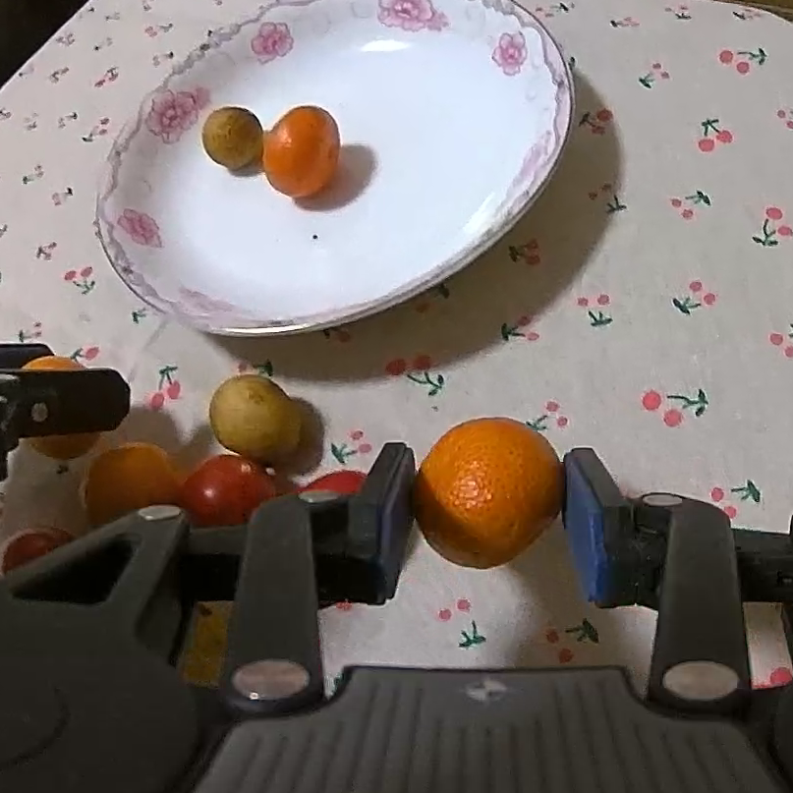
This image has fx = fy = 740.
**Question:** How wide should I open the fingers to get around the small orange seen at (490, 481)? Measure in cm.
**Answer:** 3.0 cm

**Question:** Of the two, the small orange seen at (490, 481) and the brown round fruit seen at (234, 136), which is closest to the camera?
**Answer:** the small orange

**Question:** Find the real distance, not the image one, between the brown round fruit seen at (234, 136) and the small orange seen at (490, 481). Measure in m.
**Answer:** 0.206 m

